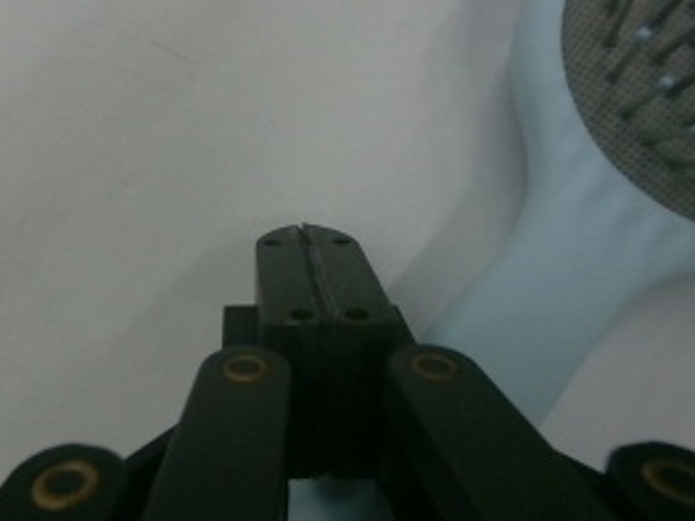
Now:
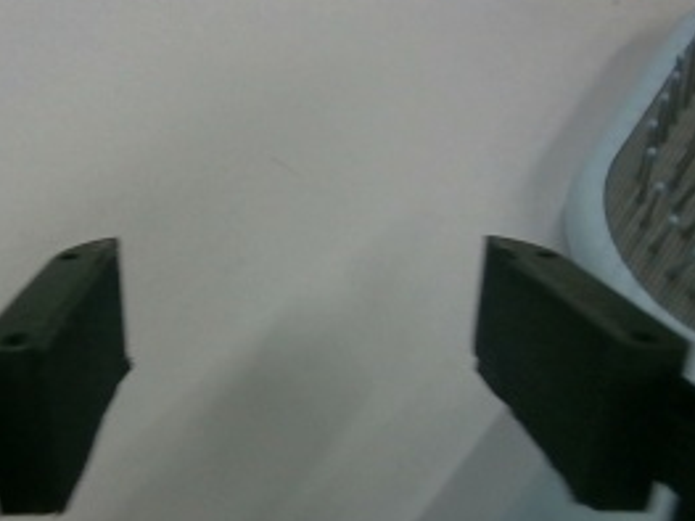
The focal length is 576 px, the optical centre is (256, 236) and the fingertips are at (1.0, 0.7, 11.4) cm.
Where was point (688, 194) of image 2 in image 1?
[677, 0]
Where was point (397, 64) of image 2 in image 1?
out of view
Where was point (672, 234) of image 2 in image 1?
[640, 57]
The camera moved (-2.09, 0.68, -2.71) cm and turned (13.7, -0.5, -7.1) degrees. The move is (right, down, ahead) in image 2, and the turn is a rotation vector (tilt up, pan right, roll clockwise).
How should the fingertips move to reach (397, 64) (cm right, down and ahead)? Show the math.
Same point in image 1: out of view, so can't triangulate
Depth ~ 17.8 cm
Right of the camera = (x - centre x) * depth / focal length = (397 - 256) * 17.8 / 576 = 4.4 cm
Down from the camera = (y - centre y) * depth / focal length = (64 - 236) * 17.8 / 576 = -5.3 cm
Offset = (right, down, depth) - fingertips = (4.4, -5.3, 17.8) - (1.0, 0.7, 11.4) = (3.4, -6.0, 6.4) cm
Is that point where the fingertips would close? no
